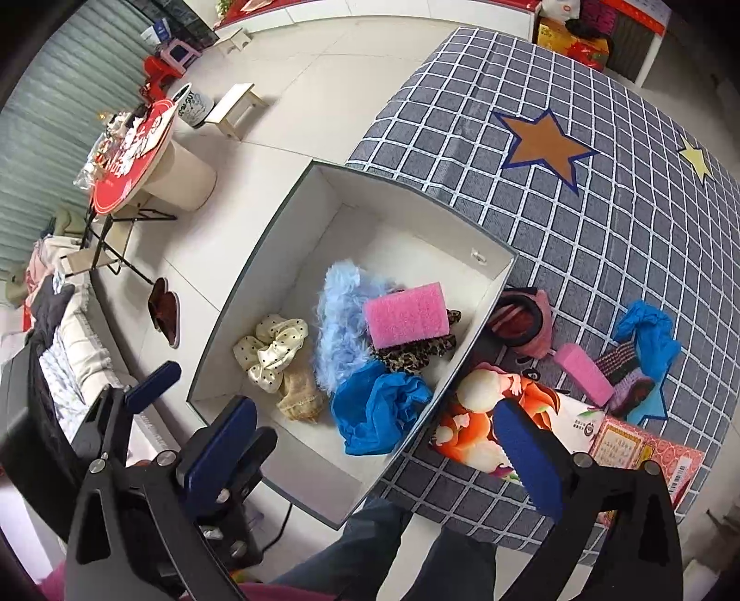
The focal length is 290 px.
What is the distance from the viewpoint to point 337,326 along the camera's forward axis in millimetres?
274

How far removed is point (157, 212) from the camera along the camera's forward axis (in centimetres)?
122.0

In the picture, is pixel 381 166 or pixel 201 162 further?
pixel 201 162

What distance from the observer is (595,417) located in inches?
7.36

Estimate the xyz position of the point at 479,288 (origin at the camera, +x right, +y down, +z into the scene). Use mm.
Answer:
(111, -29, 283)

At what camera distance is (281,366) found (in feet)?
0.848

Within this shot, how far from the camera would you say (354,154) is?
335 millimetres

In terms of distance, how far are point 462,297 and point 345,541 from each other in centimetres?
44.7

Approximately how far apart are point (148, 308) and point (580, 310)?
160.9 centimetres

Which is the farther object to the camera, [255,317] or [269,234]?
[255,317]

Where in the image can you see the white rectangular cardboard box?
[490, 287]

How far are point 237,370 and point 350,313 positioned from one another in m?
0.160

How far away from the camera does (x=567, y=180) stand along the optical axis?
265 millimetres

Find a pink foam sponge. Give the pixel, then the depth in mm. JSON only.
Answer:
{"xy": [584, 373], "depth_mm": 208}

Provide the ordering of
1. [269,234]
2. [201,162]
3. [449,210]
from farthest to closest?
[201,162] → [269,234] → [449,210]

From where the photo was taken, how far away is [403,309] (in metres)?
0.242

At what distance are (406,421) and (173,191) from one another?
137.6cm

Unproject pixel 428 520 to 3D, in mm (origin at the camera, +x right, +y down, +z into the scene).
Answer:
(179, 667, 744)

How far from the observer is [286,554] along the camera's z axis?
86.9 centimetres
